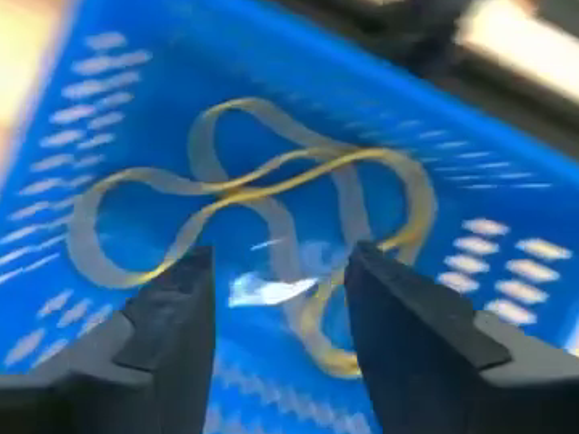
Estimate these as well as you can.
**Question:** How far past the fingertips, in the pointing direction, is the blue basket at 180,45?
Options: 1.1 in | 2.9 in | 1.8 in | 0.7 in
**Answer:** 2.9 in

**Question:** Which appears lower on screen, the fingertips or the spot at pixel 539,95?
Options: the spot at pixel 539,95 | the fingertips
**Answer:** the fingertips

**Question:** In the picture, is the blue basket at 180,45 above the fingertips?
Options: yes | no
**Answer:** yes

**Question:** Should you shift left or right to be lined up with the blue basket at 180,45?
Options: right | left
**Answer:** left

